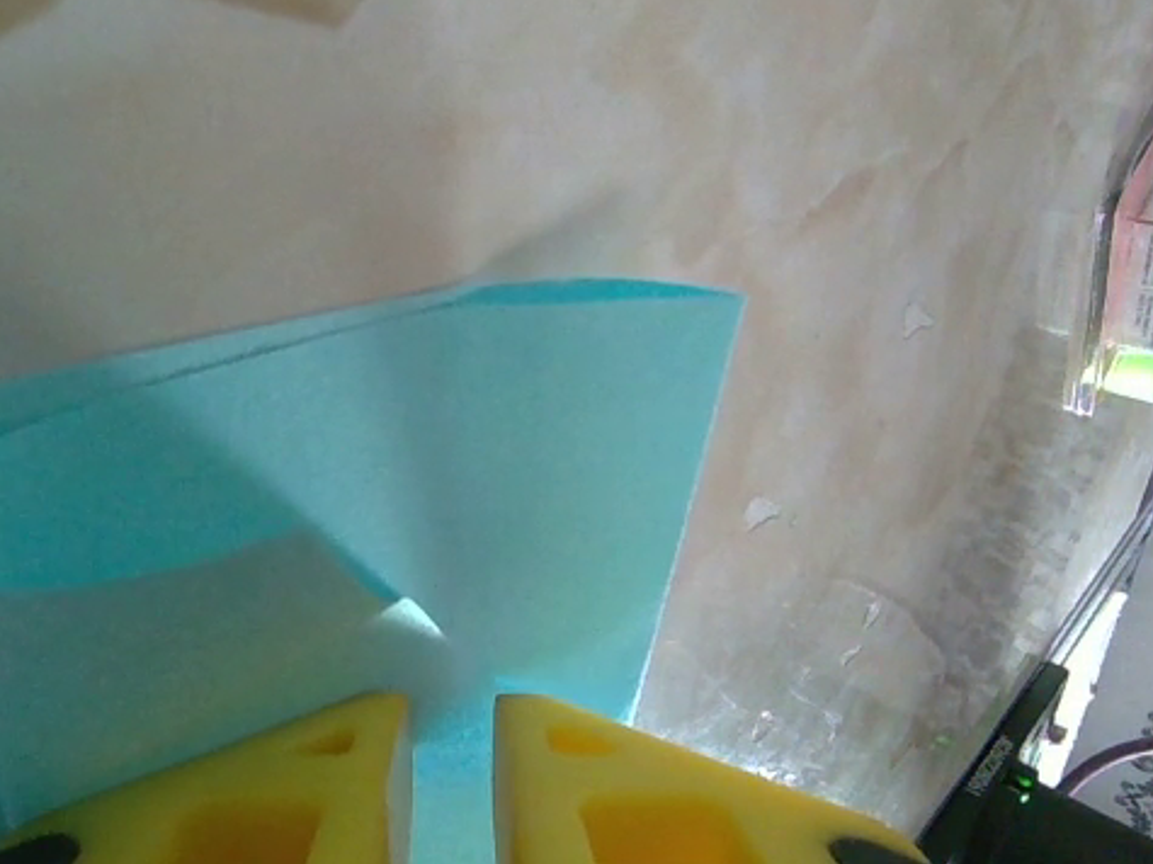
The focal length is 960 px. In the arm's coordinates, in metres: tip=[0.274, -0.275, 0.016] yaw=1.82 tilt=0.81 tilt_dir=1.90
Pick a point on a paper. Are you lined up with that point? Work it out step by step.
Paper: at (421, 498)
Going straight down, the gripper lands at: (425, 724)
Offset right in the image: about -0.001 m
Offset up in the image: about 0.026 m
Image right, in the arm's axes = (cos(yaw), sin(yaw)) = (cos(1.82), sin(1.82)) = (-0.247, 0.969)
Image up, in the arm's axes = (-sin(yaw), cos(yaw)) = (-0.969, -0.247)
Move = offset right * image right + offset up * image up = -0.001 * (-0.247, 0.969) + 0.026 * (-0.969, -0.247) = (-0.025, -0.007) m
New position = tip + move = (0.274, -0.275) + (-0.025, -0.007) = (0.249, -0.282) m
Length of the move = sqrt((-0.025)^2 + (-0.007)^2) = 0.026 m
Lined up (within 0.02 m)? 0.026 >= 0.02, so no
